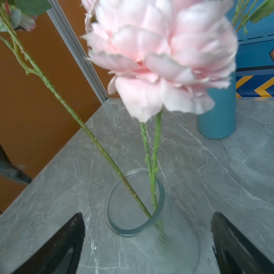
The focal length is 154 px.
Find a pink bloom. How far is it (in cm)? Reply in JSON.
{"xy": [161, 54], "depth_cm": 5.8}
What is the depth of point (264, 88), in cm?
47.9
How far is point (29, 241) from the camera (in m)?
0.403
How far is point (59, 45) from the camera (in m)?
0.667
